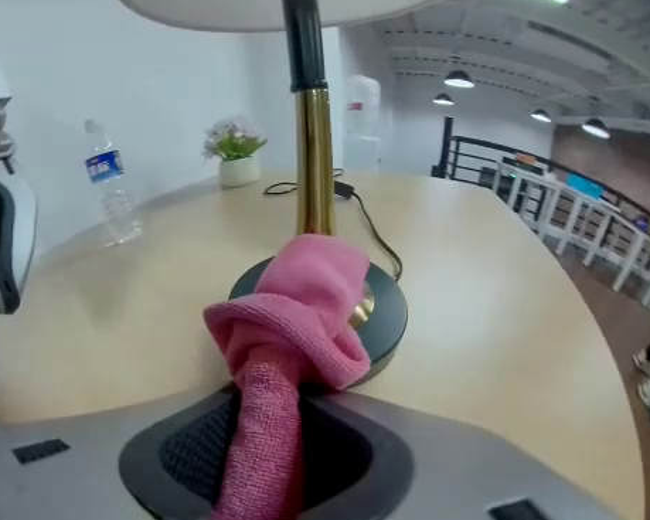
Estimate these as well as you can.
The segment joining the brass stem at (313, 159) and the pink microfibre cloth at (289, 322) has a length of 80 millimetres.
The point at (431, 160) appears at a camera distance of 5016 millimetres.
The 3D distance between the point at (325, 204) and the point at (258, 80) comes to 1246 millimetres.
The distance separating the point at (221, 114) and the point at (255, 376) is roughly 1061 millimetres.
Looking at the brass stem at (313, 159) and the point at (255, 376), the camera sits closer to the point at (255, 376).
The segment joining the point at (364, 211) and the point at (431, 160) has a length of 5806 millimetres.
